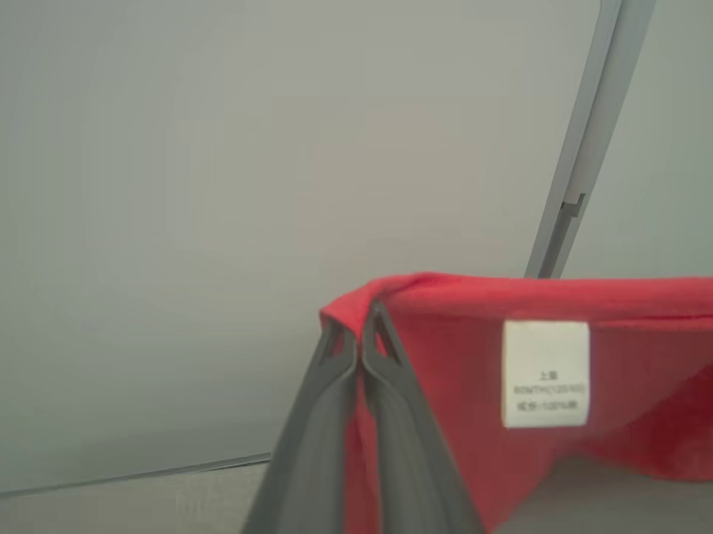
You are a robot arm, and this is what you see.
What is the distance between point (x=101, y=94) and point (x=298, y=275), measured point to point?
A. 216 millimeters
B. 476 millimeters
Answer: A
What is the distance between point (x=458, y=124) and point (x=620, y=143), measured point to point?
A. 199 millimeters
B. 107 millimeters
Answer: A
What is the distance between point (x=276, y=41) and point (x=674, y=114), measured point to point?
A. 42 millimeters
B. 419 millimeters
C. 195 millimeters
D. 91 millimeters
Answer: B
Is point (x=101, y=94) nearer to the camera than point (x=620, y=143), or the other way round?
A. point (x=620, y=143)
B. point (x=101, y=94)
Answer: B
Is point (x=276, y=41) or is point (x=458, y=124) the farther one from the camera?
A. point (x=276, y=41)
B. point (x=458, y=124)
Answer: B
